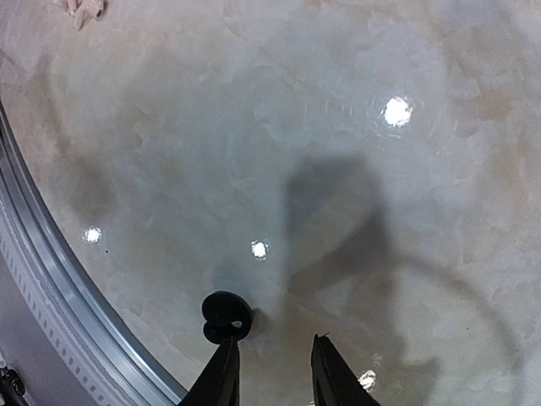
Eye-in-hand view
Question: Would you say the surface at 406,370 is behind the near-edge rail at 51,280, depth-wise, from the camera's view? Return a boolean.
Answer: false

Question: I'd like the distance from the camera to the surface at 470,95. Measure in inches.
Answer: 3.3 inches

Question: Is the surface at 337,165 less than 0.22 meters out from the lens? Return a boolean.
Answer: true

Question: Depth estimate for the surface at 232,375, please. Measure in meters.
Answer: 0.076 meters

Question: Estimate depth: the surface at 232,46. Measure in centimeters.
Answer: 11.1 centimeters

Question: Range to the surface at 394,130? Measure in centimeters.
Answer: 9.6 centimeters

